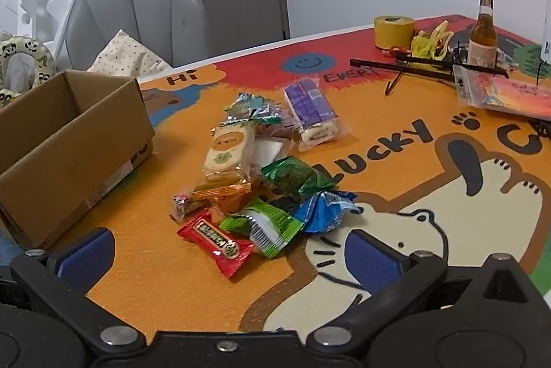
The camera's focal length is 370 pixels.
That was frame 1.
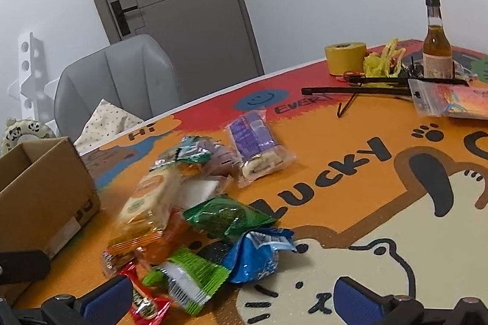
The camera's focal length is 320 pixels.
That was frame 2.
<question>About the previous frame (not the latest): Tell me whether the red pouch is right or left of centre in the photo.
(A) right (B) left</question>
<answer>(A)</answer>
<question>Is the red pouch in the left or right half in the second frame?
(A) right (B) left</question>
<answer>(B)</answer>
